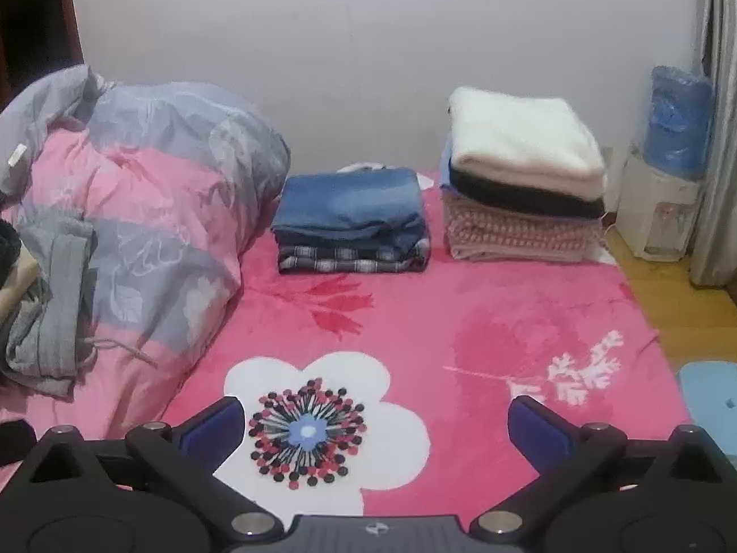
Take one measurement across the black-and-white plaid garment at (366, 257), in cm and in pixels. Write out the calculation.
Actual span ≈ 22.8 cm
Edges: (278, 263), (429, 253)
Apparent span = √((429 - 278)² + (263 - 253)²) = 151 px
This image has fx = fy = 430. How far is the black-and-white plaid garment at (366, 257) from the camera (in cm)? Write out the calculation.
Depth = focal length · actual span / apparent span = 430 · 22.8 / 151 = 64.9 cm
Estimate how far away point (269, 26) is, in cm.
125.3
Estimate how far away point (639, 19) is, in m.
1.026
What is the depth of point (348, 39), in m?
1.272
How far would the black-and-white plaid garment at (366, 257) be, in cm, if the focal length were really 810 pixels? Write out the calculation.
Depth = focal length · actual span / apparent span = 810 · 22.8 / 151 = 122.3 cm
